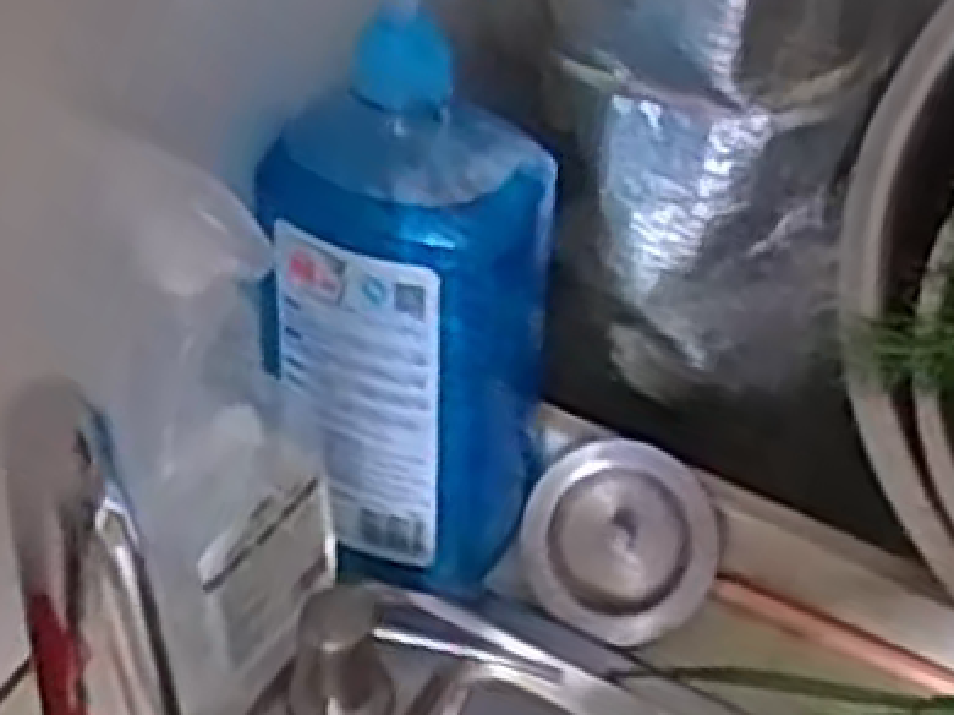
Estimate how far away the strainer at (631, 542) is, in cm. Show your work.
Endpoints: (618, 437), (618, 648)
Physical span ≈ 9.0 cm
Span in the image = 648 - 437 = 211 px
Focal length ≈ 1580 px
Distance = focal length * physical span / span in the image = 1580 * 9.0 / 211 = 67.4 cm
